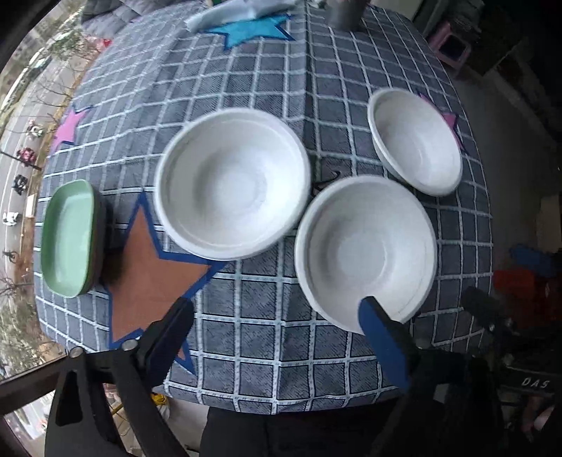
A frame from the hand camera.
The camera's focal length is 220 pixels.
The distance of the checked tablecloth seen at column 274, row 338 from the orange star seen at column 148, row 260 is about 15.1 centimeters.
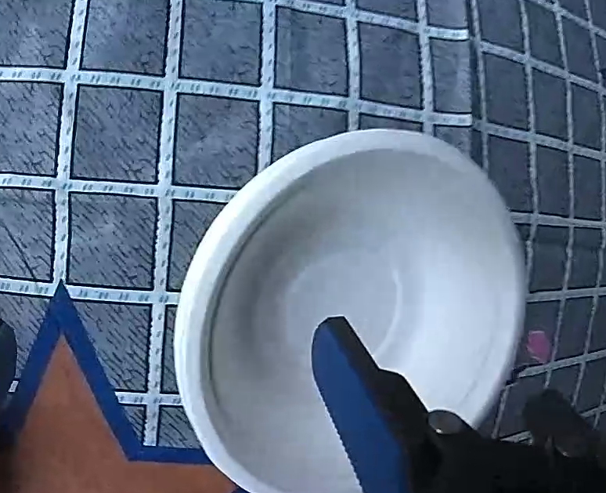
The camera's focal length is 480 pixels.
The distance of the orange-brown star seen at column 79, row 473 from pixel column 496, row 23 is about 29.7 centimeters.
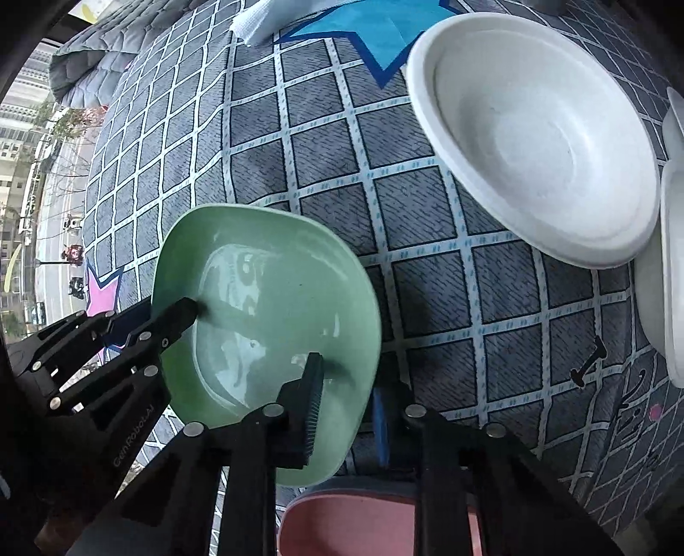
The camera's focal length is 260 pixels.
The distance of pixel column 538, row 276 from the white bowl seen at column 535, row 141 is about 7.4 centimeters.
